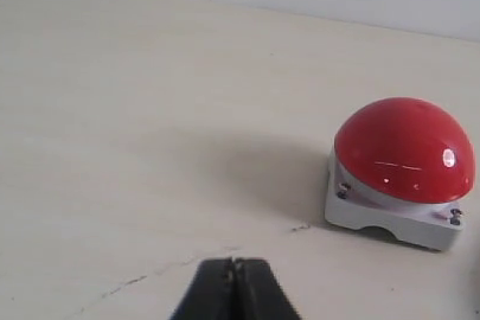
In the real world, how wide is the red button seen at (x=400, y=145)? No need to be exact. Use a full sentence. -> A grasp on the red button seen at (x=400, y=145) requires a jaw opening of about 0.08 meters.
